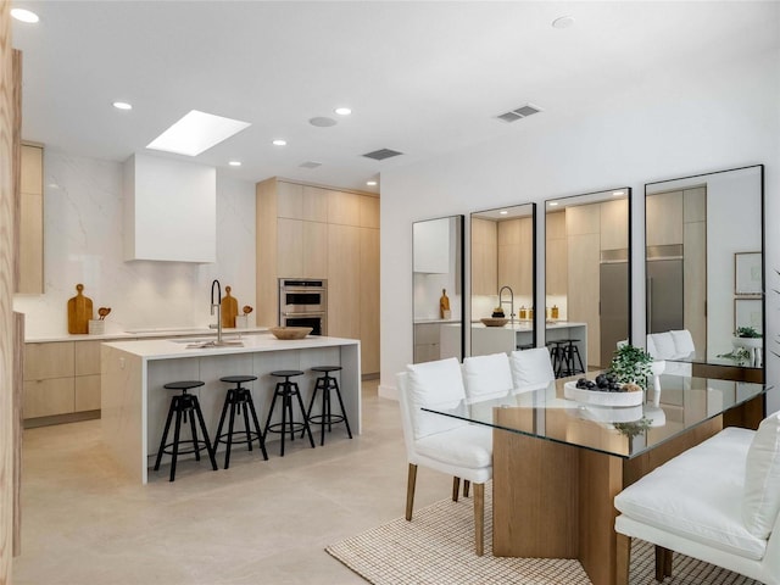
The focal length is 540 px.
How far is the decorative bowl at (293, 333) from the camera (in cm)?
469.9
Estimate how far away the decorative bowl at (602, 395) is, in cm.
261.3
